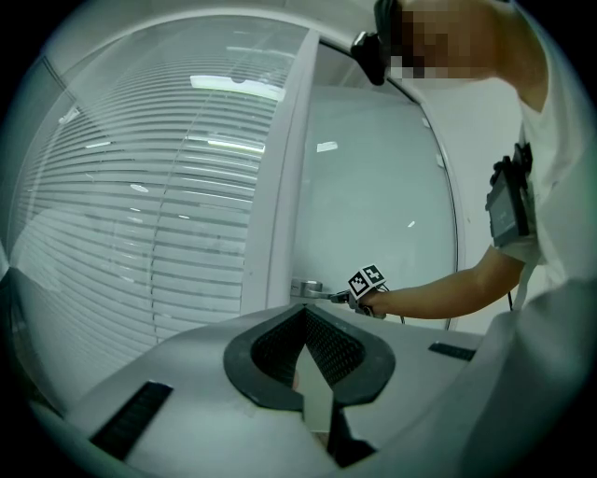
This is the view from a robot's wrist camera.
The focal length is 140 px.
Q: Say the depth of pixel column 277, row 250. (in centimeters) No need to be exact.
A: 22 cm.
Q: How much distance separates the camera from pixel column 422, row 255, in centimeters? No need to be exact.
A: 47 cm.
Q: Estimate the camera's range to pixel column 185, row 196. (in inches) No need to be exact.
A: 7 in.
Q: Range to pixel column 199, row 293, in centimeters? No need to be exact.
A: 18 cm.
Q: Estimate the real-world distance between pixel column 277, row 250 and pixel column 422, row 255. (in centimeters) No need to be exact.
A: 60 cm.
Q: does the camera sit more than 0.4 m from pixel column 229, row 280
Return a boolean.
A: False
